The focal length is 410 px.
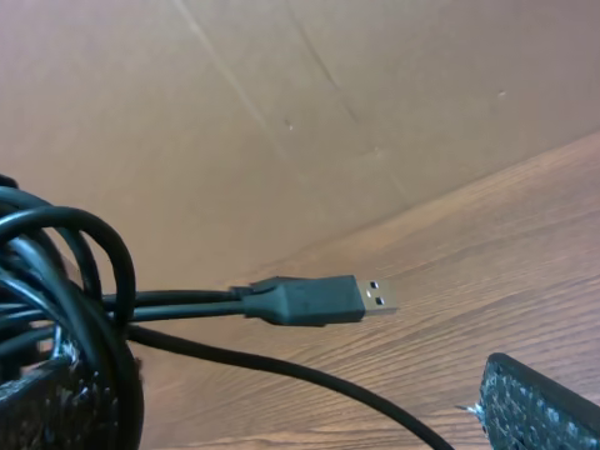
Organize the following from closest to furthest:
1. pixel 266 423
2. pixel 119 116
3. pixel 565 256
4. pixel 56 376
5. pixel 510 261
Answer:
1. pixel 56 376
2. pixel 565 256
3. pixel 510 261
4. pixel 266 423
5. pixel 119 116

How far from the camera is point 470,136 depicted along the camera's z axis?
1.965ft

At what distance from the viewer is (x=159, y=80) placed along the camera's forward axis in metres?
0.667

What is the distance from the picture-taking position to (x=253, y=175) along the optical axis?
72.9cm

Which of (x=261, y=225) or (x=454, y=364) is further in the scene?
(x=261, y=225)

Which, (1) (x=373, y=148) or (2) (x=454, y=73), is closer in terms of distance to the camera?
(2) (x=454, y=73)

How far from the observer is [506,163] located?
60.7cm

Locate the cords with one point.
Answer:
(24,288)

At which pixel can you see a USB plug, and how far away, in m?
[324,300], 0.119 m

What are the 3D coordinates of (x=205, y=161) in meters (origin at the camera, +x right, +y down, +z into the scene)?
(-0.172, -0.115, 0.736)

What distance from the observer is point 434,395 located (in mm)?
391

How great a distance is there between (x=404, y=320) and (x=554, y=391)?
435 mm

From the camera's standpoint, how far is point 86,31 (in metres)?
0.650

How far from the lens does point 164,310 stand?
123mm

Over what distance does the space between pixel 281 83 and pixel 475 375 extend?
0.474 metres

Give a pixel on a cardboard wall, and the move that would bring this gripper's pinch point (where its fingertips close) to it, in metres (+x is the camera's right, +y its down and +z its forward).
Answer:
[273,101], offset (-0.041, -0.230, 0.547)

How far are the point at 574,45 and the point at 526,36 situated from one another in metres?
0.058

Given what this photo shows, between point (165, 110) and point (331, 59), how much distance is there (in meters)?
0.303

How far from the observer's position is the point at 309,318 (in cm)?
11.9

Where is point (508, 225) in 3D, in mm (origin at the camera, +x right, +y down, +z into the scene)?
(263, 1, 513)
